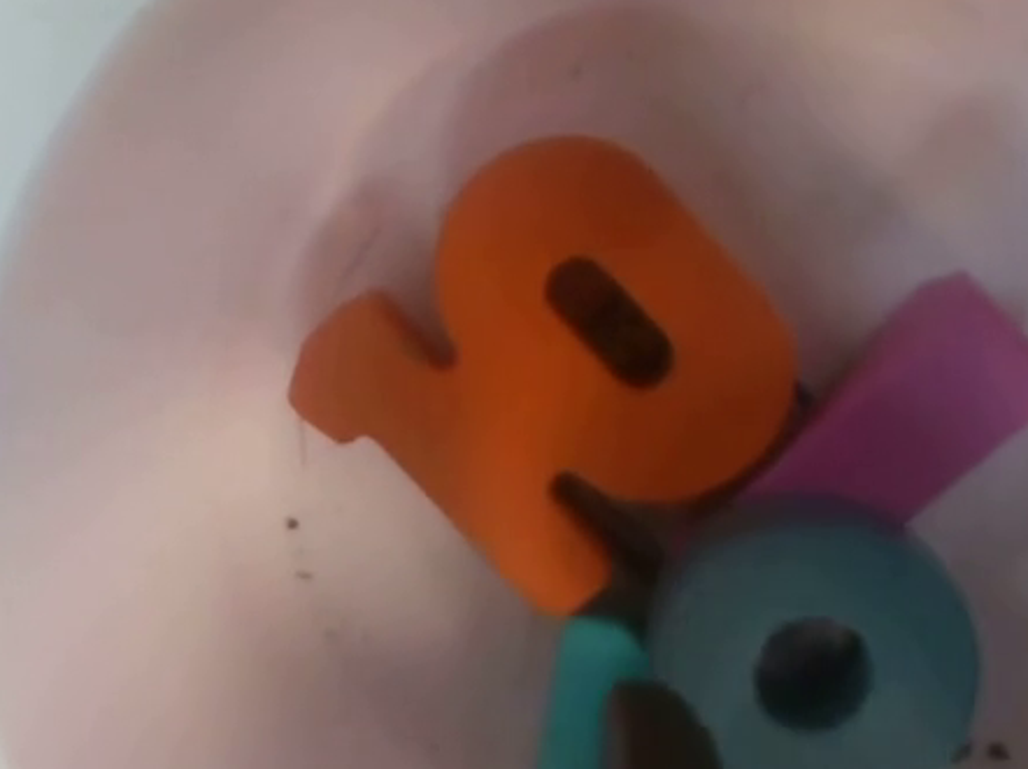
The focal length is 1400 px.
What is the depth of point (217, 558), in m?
0.145
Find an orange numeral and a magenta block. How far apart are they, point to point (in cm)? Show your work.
Orange numeral: pixel (552, 363), depth ≈ 13.0 cm
Magenta block: pixel (924, 400), depth ≈ 12.5 cm
Offset in the image plane ≈ 3.2 cm
Depth offset = 13.0 − 12.5 = 0.5 cm
Total distance = √(offset in the image plane² + depth offset²) = √(3.2² + 0.5²) = 3.2 cm
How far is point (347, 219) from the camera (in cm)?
13.8
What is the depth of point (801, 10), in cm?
12.8
